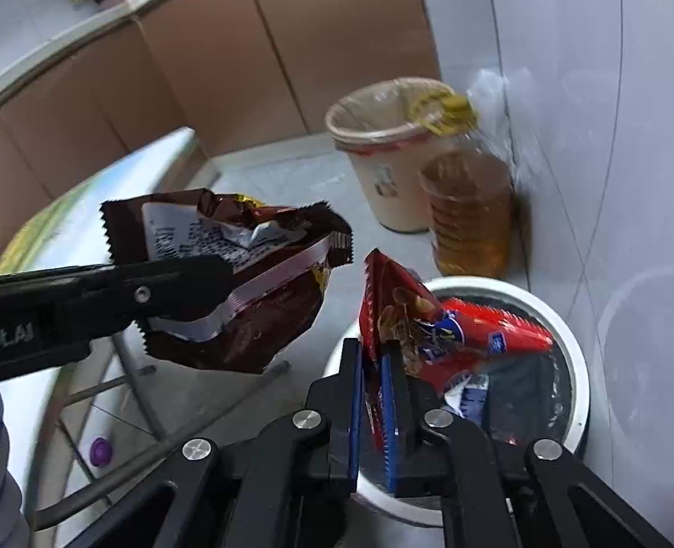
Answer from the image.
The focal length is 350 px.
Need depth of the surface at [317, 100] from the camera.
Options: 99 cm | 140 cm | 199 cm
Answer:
99 cm
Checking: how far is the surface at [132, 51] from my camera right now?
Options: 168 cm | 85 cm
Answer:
85 cm
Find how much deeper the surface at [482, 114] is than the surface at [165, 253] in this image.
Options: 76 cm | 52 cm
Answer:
52 cm
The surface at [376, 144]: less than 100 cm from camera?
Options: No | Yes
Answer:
Yes
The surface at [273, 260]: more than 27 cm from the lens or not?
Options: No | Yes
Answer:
No
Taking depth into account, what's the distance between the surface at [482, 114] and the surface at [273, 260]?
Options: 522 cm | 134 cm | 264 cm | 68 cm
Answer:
68 cm
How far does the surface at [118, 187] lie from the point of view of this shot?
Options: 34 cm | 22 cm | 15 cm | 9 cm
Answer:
34 cm
